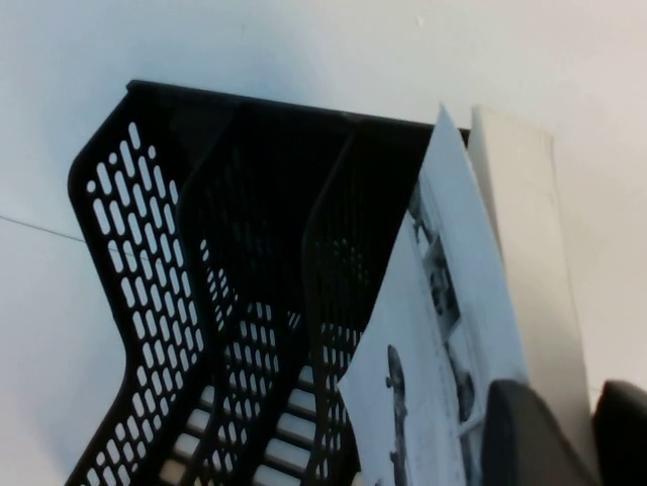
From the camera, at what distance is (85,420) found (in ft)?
1.853

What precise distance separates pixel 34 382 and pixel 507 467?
0.601 metres

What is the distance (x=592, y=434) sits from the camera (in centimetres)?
11.5

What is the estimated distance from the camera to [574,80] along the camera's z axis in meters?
0.385

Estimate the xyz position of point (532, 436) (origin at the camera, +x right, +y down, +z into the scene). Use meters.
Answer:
(0.031, 0.027, 0.092)

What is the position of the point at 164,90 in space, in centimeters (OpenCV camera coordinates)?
(-11.7, -12.3, 45.9)

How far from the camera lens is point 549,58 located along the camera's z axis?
0.383 m

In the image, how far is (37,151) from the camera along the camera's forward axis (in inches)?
23.88

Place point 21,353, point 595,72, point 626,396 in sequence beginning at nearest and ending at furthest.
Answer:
point 626,396
point 595,72
point 21,353

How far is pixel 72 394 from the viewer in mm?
584

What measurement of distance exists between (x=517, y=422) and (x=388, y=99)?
1.211ft

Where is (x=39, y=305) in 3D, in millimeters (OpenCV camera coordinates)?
(-295, 51, 650)

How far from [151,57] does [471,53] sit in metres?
0.249

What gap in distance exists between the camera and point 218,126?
1.519 feet

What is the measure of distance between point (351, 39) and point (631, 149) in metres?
0.196

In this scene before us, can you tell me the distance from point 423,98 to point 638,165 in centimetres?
14.6

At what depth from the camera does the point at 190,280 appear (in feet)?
1.467

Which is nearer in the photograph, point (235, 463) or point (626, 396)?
point (626, 396)

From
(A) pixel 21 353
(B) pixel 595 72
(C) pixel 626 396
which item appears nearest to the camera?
(C) pixel 626 396

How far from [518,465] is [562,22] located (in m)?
0.350

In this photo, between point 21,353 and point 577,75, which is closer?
point 577,75

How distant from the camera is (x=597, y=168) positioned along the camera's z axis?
411 millimetres
